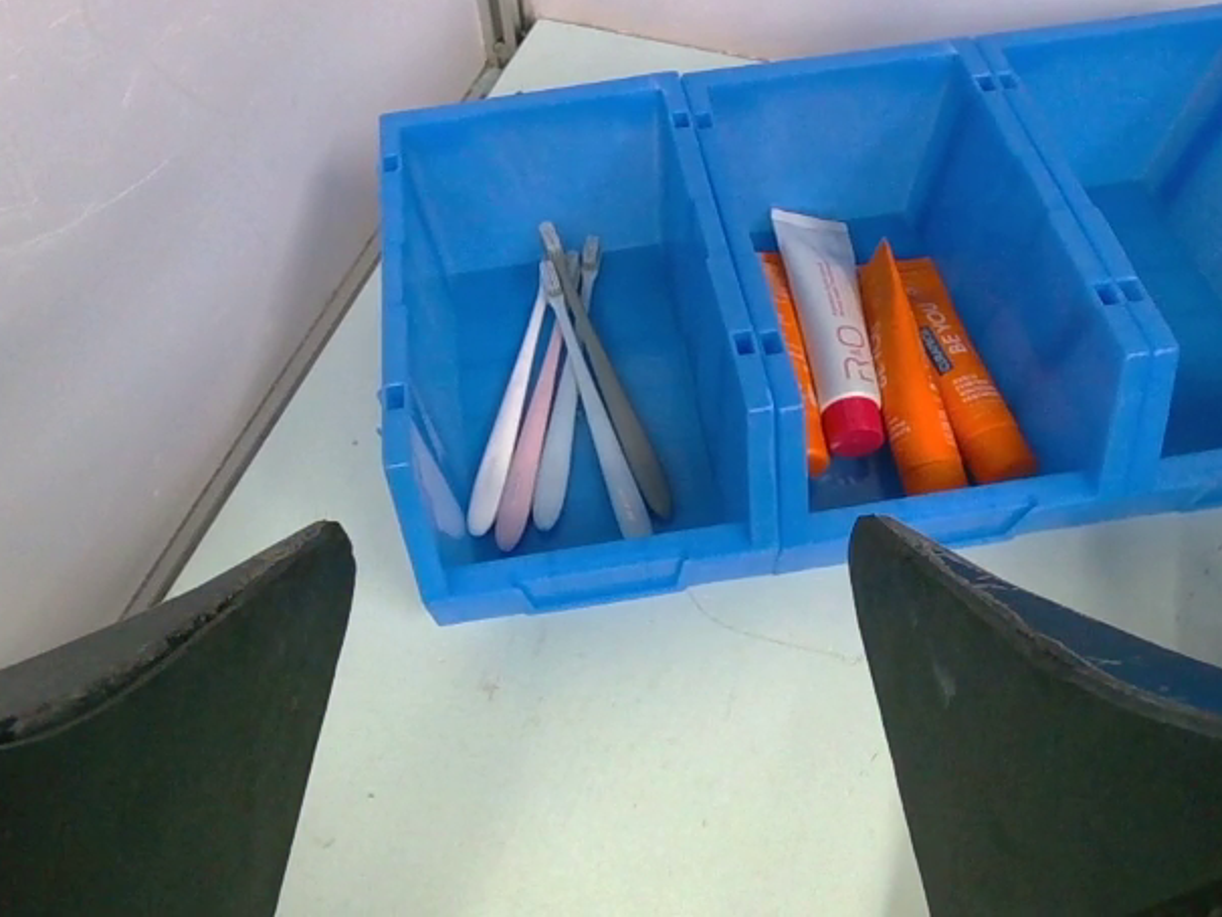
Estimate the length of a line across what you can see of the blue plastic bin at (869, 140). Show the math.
True span ≈ 15.0 cm
Edge pixels: (757, 324), (1095, 257)
Span in the image = √((1095 - 757)² + (324 - 257)²) = 345 px
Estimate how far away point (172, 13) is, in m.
0.396
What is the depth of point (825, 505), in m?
0.431
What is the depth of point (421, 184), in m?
0.458
